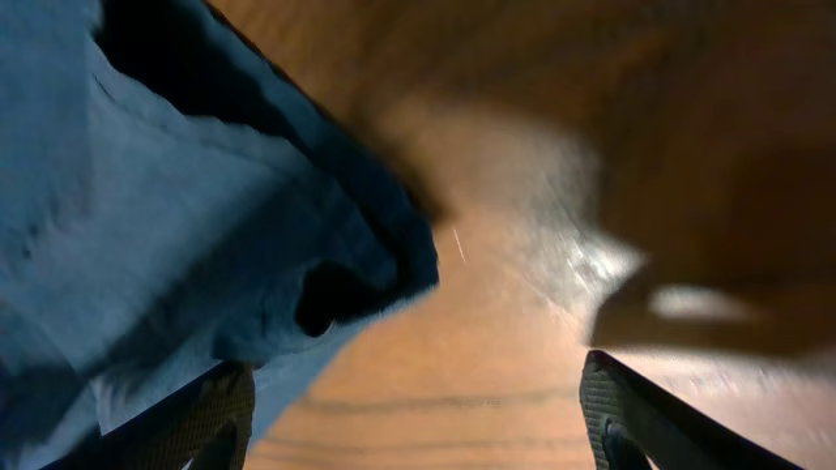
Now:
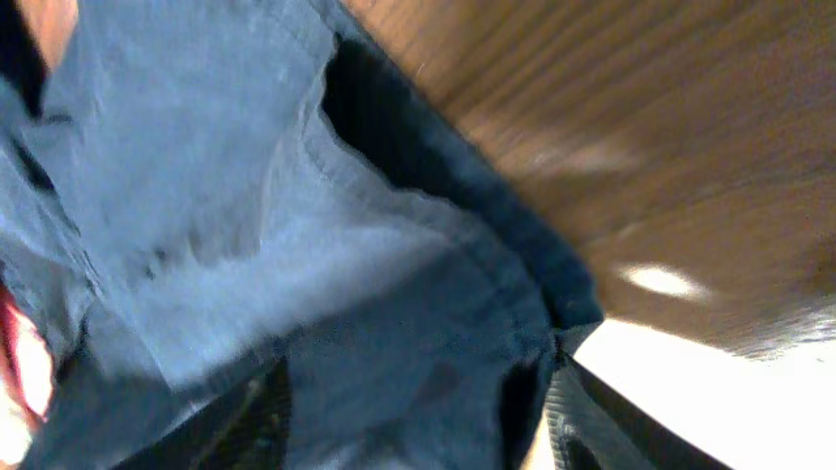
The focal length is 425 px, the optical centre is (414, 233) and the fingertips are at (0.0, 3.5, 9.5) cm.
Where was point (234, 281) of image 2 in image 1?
[97, 245]
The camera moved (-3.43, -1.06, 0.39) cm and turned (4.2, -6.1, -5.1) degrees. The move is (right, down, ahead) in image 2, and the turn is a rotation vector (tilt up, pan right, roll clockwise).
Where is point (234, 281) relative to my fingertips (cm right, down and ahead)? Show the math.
Match in image 1: (97, 245)
Lens distortion: small
With the camera's turn undone = (97, 245) rotated by (-4.2, 6.1, 5.1) degrees = (161, 250)
Disparity in x = 161 - 234 = -73 px
Pixels from centre = 161 - 414 = -253 px
Depth = (focal length * move right - pixels from centre * move ahead) / disparity = (425 * (-3.43) - (-253) * 0.39) / (-73) = (-1457.75 - (-98.67)) / (-73) = -1359.08 / (-73) = 18.6 cm
Right of the camera = (x - centre x) * depth / focal length = (234 - 414) * 18.6 / 425 = -7.9 cm
Down from the camera = (y - centre y) * depth / focal length = (281 - 233) * 18.6 / 425 = 2.1 cm
Offset = (right, down, depth) - fingertips = (-7.9, 2.1, 18.6) - (0.0, 3.5, 9.5) = (-7.9, -1.4, 9.1) cm
Between the fingers? no
